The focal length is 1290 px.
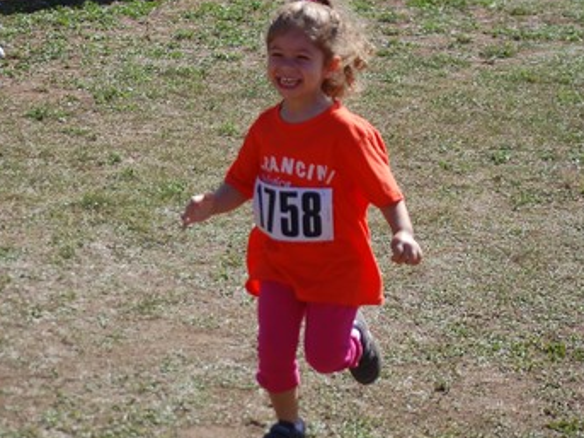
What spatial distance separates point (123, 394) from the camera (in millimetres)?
4655

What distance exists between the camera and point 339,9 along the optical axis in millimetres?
4421

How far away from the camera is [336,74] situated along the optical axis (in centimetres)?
438

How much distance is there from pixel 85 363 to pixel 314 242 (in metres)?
1.12

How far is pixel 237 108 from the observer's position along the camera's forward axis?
7.94 metres

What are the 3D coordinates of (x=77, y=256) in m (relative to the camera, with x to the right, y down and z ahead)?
(-0.96, 0.17, 5.74)

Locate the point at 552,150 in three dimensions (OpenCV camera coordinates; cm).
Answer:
(153, -40, 773)

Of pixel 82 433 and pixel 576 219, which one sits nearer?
pixel 82 433

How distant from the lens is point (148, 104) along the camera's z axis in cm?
783

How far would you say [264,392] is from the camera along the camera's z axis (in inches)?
190

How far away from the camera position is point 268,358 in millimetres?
4270

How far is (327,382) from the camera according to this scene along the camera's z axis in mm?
4969

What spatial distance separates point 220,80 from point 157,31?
108 centimetres

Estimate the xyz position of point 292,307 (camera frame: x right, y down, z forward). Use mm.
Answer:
(0, 294, 4316)

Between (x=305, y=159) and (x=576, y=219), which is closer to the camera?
(x=305, y=159)

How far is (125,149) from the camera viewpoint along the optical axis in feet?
23.3

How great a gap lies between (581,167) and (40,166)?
3077mm

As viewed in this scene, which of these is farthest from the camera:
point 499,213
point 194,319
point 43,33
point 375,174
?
point 43,33

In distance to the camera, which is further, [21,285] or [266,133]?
[21,285]

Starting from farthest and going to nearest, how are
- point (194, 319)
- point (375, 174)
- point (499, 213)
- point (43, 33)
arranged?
point (43, 33), point (499, 213), point (194, 319), point (375, 174)

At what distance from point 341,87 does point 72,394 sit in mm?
1447

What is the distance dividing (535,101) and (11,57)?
345cm

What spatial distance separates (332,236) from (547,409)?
1.28 metres
